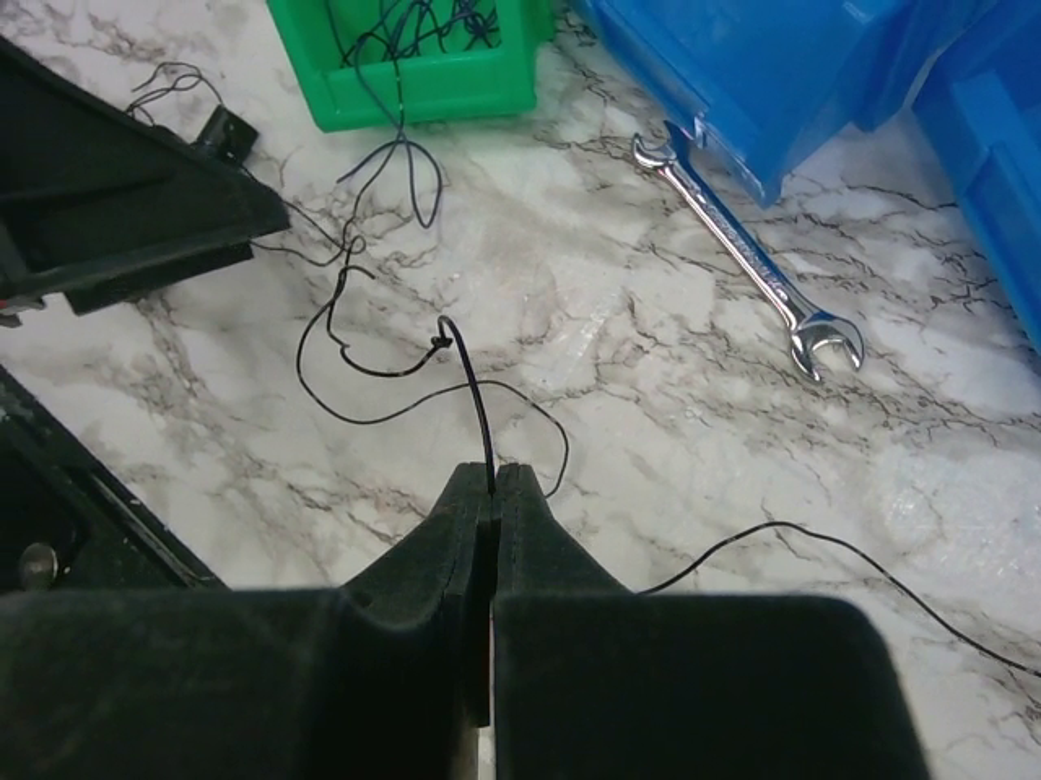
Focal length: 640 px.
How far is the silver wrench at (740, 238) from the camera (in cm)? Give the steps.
Physical size ≈ 12.1 cm
Edge pixels: (666, 143), (824, 344)
Size in pixels = √((824 − 666)² + (344 − 143)²) = 256 px
Distance from the camera = focal length × physical size ÷ size in pixels = 640 × 12.1 ÷ 256 = 30.2 cm
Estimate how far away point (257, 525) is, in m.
0.346
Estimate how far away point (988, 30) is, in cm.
21.2
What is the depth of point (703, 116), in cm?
25.4
